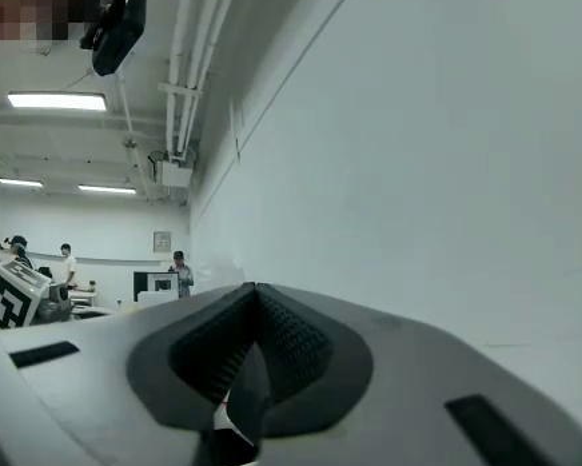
- estimated depth of the point at column 194, row 107: 5 feet
- the point at column 216, row 83 depth: 7 feet
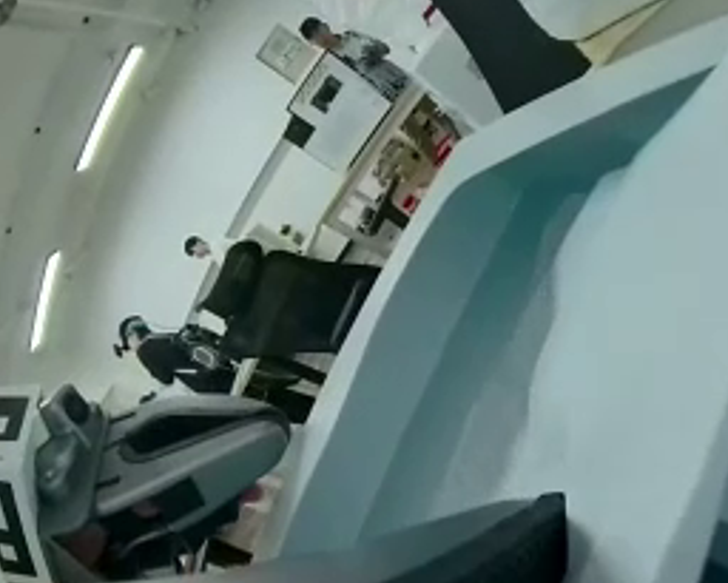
- estimated depth of the point at column 288, row 163: 20 feet
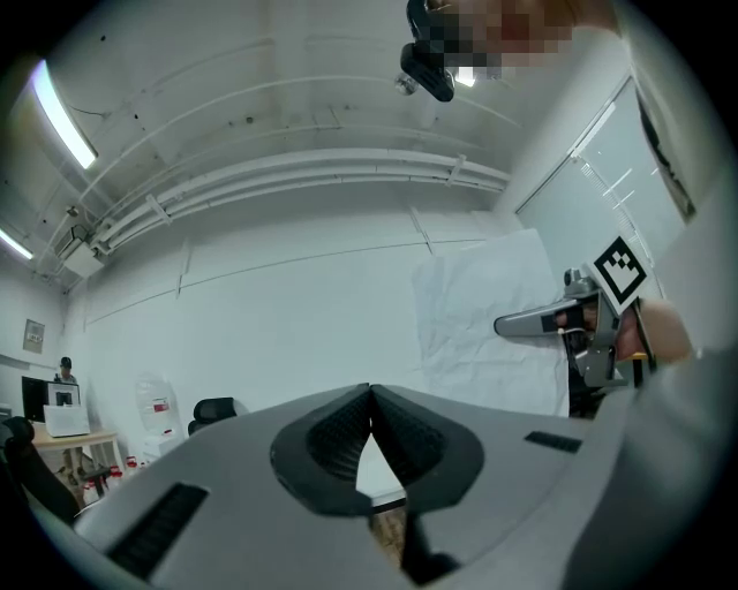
- estimated depth of the point at column 313, row 331: 4 feet
